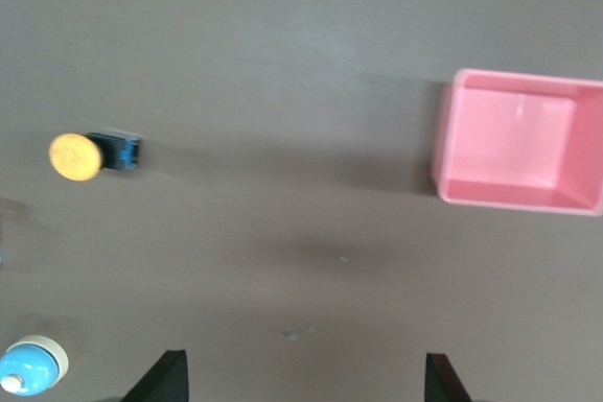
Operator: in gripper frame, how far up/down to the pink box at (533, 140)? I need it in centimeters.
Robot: Up 10.8 centimeters
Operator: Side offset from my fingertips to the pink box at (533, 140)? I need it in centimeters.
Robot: Right 20.9 centimeters
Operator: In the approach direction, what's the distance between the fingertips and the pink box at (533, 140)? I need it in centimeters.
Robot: 25.0 centimeters
